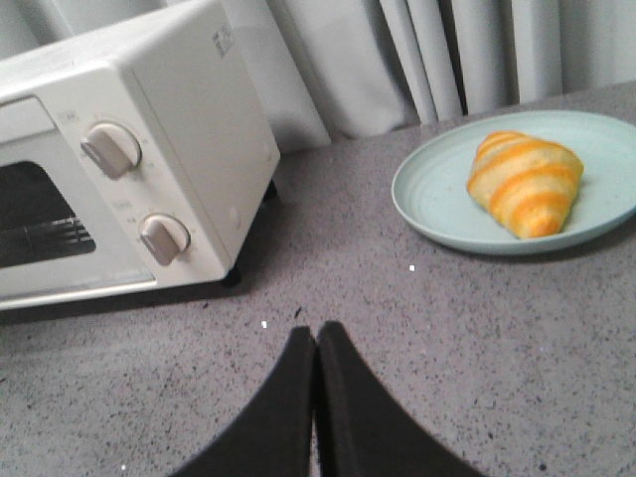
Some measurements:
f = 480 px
- the bread camera depth (centimetres): 35.0
- the bread width (centimetres): 7.6
